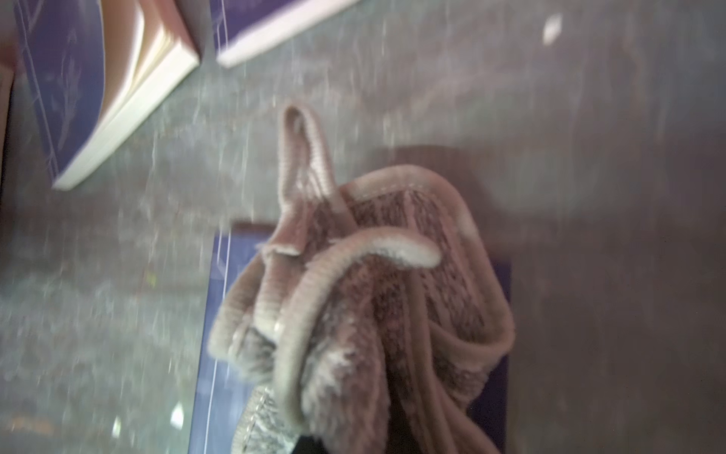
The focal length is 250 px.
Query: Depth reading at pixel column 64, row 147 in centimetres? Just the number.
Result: 16.9
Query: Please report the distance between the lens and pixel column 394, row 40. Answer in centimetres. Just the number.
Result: 11.9
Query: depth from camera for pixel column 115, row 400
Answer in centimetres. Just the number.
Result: 15.2
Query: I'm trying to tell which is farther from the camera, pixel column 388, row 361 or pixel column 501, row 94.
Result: pixel column 501, row 94
